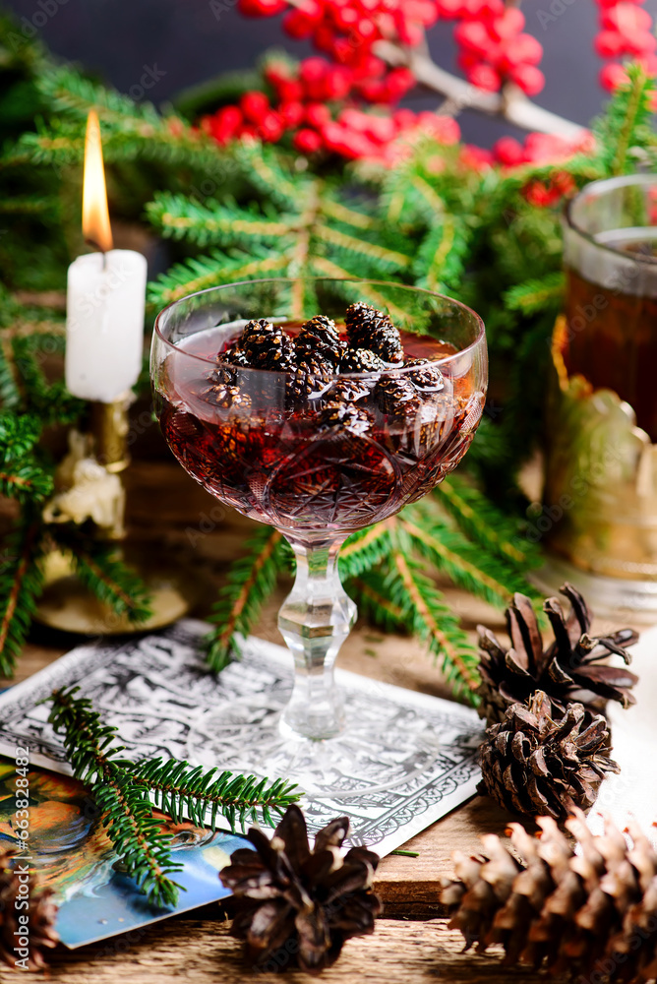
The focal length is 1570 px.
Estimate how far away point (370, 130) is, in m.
0.615
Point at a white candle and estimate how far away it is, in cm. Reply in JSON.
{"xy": [103, 297], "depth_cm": 50.2}
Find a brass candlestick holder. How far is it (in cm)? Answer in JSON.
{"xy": [106, 518], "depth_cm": 54.3}
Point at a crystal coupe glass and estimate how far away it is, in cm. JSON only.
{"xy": [317, 440], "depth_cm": 40.3}
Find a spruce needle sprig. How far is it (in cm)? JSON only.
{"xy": [157, 783], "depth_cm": 44.0}
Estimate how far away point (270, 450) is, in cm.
40.8
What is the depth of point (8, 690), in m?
0.498
